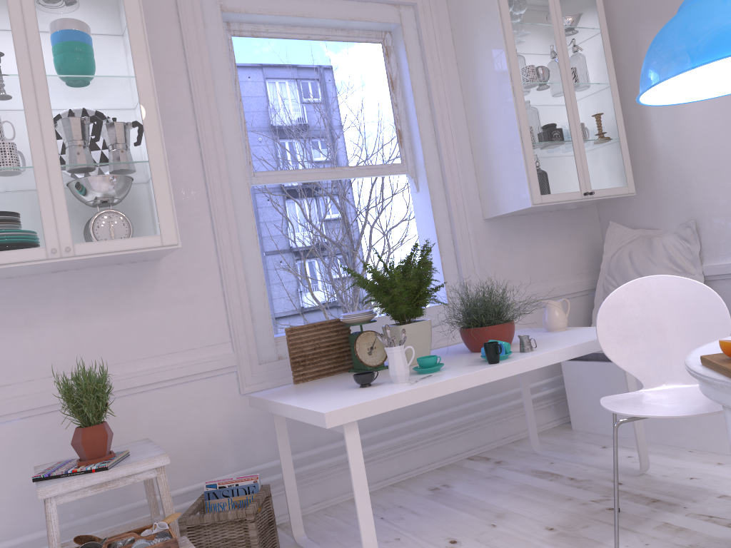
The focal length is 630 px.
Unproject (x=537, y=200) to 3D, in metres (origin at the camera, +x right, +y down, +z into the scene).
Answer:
(0.89, -0.38, 3.27)

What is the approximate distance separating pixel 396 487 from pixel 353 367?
2.26ft

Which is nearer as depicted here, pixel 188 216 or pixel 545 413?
pixel 188 216

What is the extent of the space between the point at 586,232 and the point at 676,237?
0.55 m

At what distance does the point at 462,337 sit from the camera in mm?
2715

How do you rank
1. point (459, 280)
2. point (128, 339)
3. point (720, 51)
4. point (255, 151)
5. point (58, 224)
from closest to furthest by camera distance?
point (720, 51) < point (58, 224) < point (128, 339) < point (255, 151) < point (459, 280)

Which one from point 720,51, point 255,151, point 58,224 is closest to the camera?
point 720,51

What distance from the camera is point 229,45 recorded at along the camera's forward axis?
311 cm

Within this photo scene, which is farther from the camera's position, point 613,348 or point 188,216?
point 188,216

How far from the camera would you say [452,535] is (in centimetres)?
237

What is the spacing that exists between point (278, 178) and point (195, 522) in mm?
1651

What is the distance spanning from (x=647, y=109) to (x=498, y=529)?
2571 mm

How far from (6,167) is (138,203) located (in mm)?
430

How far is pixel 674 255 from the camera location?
3538mm

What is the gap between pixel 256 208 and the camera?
6.49 metres

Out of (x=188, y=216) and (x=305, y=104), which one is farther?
(x=305, y=104)

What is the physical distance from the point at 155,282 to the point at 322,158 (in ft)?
3.64

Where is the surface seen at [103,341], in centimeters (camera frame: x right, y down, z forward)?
(-107, 28, 259)

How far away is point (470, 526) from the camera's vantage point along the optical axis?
7.96 ft

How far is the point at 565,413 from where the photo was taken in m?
3.72

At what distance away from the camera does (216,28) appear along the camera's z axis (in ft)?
9.77

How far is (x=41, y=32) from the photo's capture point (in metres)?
2.21

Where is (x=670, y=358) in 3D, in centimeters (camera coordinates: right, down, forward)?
(110, 30, 228)
